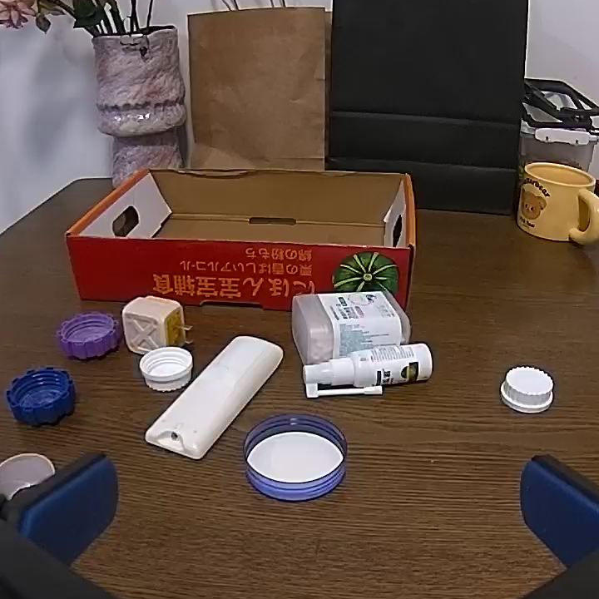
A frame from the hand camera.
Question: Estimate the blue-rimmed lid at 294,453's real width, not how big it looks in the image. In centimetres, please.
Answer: around 6.6cm

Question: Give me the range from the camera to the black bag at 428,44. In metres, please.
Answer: around 0.731m

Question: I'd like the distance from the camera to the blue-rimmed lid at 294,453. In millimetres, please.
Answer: around 401mm

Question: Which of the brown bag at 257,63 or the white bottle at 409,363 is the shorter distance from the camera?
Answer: the white bottle

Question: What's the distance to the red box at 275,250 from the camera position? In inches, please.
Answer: around 21.3in

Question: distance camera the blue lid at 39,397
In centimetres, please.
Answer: around 44.0cm

